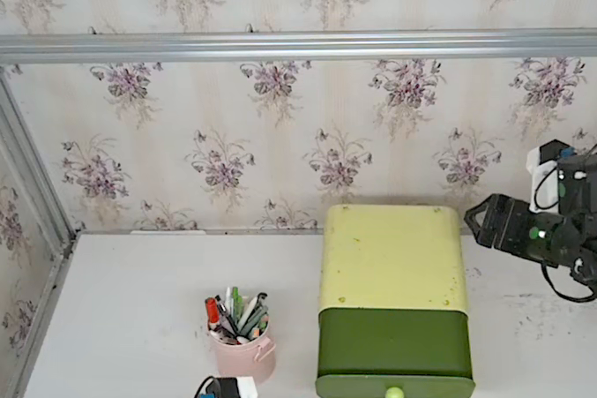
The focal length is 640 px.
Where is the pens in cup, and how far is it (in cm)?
(231, 316), 98.4 cm
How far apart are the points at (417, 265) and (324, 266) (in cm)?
12.9
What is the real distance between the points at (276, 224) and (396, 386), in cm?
55.8
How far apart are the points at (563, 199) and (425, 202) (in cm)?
55.9
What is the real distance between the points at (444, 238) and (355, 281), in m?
0.146
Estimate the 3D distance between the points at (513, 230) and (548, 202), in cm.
50.8
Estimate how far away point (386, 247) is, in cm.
90.0
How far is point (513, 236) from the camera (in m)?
0.781
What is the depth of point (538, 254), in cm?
76.1
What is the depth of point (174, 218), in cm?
124.4
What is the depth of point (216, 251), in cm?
125.0
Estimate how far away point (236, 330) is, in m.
0.989
